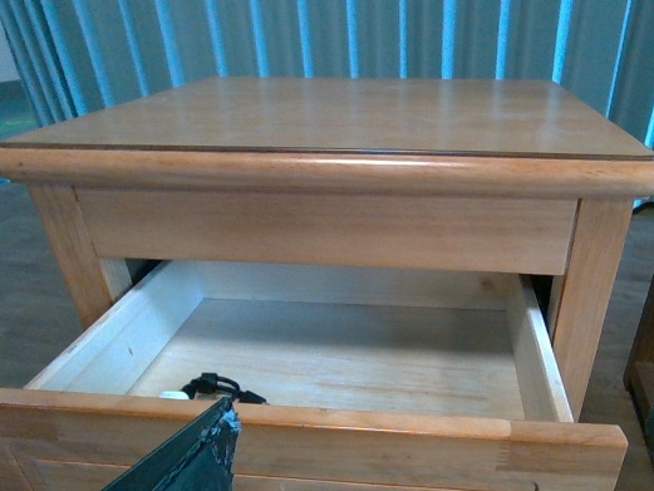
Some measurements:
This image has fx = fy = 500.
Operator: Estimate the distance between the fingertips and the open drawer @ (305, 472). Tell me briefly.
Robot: Estimated at 187 mm.
